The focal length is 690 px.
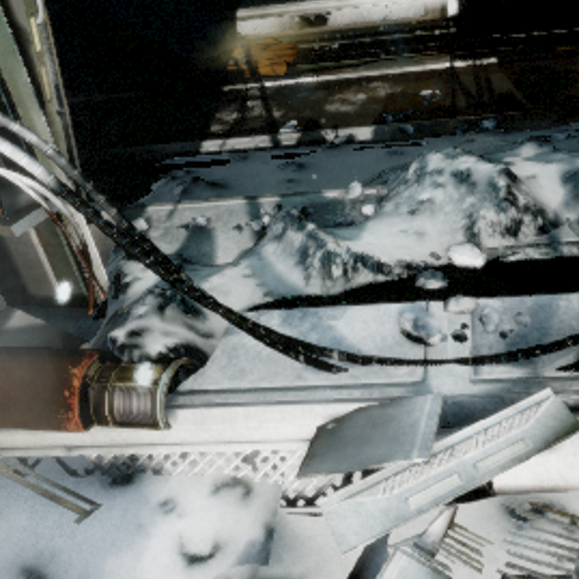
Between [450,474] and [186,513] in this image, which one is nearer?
[450,474]

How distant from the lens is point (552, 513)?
2511 mm

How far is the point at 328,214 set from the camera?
4.11m

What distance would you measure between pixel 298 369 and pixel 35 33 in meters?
1.94

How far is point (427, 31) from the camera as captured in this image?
826 centimetres

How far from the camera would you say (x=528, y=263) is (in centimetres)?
331

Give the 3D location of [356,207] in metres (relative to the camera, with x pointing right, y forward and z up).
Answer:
(0.42, 4.10, 0.51)

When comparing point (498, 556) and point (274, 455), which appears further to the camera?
point (274, 455)

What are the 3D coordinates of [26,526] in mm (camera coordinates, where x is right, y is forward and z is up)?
(-995, 3033, -893)

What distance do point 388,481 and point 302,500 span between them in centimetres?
58

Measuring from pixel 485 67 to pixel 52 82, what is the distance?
192 inches

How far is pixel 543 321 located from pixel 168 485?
171 centimetres

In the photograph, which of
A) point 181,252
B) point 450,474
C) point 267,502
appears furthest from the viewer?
point 181,252

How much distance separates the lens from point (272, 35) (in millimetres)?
8886

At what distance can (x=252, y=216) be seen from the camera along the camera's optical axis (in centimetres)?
427

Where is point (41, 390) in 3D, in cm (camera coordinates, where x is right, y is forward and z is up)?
(-99, 310, -39)

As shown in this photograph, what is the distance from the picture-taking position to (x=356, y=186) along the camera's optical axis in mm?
4235

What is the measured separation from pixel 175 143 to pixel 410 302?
3968 mm

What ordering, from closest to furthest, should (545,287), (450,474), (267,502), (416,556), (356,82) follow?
(416,556) → (450,474) → (267,502) → (545,287) → (356,82)

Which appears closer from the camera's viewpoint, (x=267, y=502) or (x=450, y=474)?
(x=450, y=474)

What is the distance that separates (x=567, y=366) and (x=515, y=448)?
0.49 meters

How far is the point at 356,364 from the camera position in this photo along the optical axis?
9.90 ft

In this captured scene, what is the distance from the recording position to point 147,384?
2.97m
